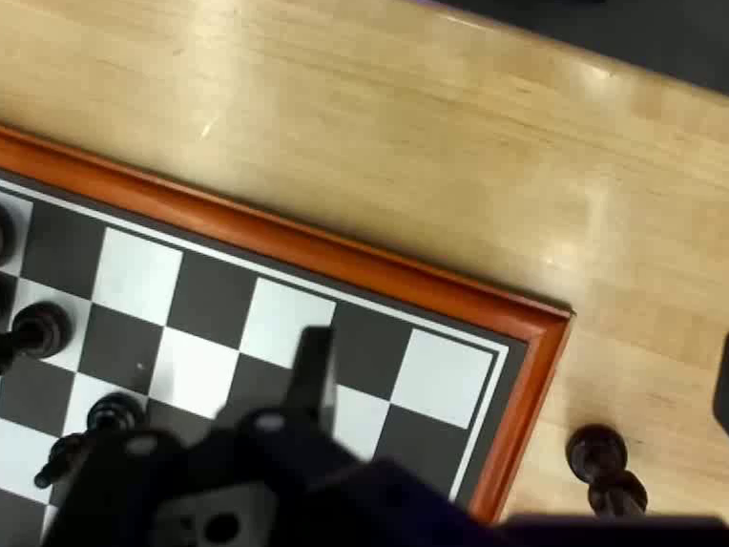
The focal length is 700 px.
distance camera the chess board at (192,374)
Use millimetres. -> 360 millimetres
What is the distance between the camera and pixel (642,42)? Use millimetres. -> 1203 millimetres
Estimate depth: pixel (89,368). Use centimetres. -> 36.9 centimetres
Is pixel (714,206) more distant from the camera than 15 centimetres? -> Yes
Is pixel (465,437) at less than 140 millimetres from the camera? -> No
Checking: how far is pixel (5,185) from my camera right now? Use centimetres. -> 35.9 centimetres
